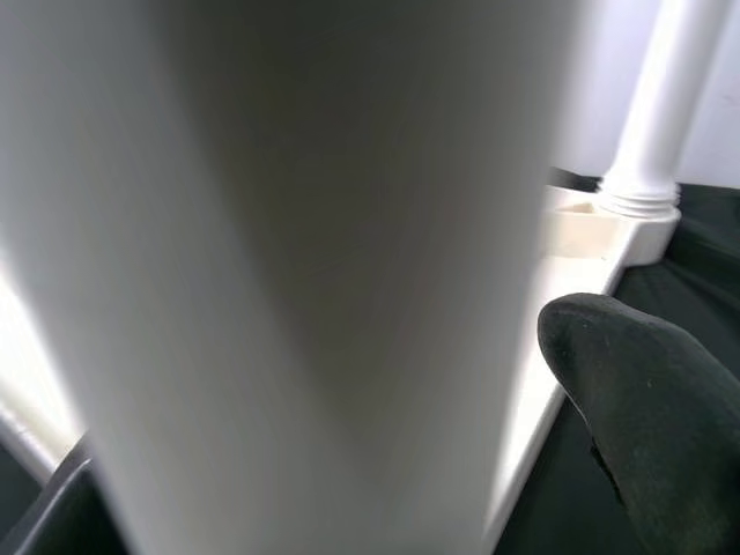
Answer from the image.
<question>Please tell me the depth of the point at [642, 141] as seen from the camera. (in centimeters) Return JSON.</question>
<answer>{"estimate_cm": 29.6}</answer>
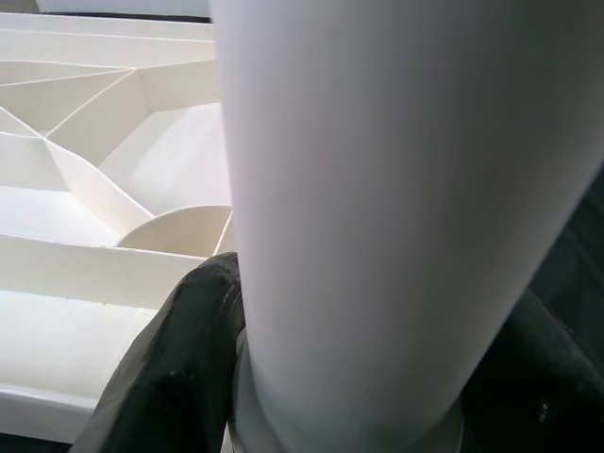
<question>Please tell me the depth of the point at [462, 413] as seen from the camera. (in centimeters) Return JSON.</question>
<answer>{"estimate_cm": 6.4}</answer>
